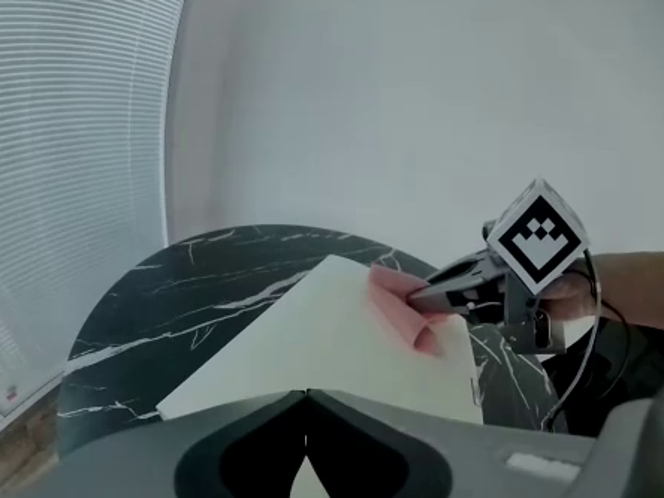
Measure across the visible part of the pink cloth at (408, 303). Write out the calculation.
Real span ≈ 13.0 cm
Edge pixels: (377, 265), (441, 345)
Apparent span = √((441 - 377)² + (345 - 265)²) = 102 px
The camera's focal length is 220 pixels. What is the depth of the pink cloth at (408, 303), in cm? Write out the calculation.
Distance = focal length × real span / apparent span = 220 × 13.0 / 102 = 28.0 cm
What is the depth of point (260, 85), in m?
0.84
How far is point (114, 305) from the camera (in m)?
0.26
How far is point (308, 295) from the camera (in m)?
0.27
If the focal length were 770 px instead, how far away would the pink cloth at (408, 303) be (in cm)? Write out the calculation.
Distance = focal length × real span / apparent span = 770 × 13.0 / 102 = 98.1 cm
